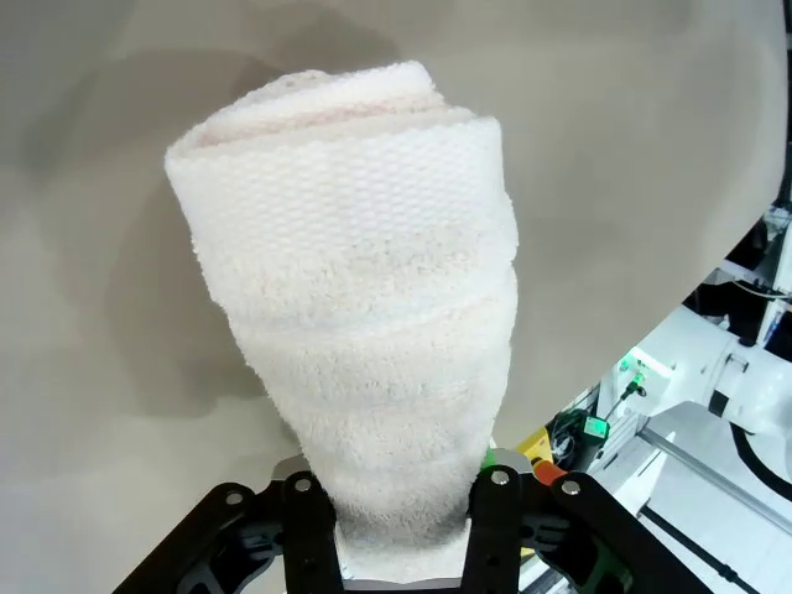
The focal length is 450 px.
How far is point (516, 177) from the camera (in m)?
0.178
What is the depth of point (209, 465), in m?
0.153
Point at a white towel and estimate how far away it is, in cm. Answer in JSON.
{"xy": [344, 201], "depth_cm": 6.7}
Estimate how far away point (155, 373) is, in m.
0.129
